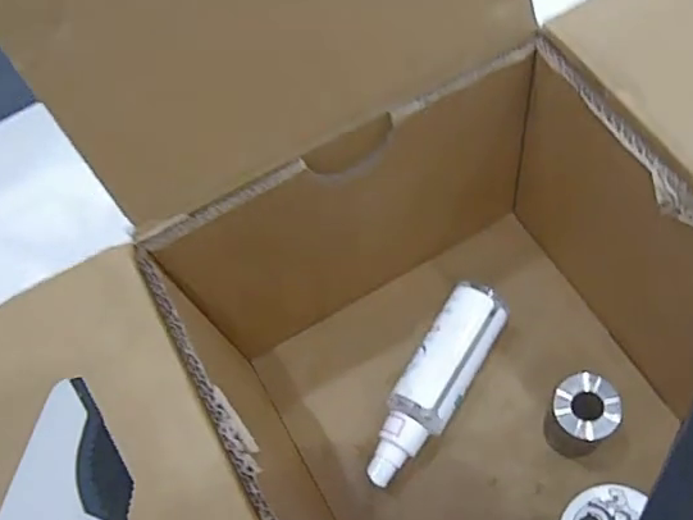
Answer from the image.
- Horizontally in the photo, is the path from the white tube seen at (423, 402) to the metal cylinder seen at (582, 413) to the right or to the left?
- Right
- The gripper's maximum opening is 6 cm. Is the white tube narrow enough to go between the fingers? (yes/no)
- Yes
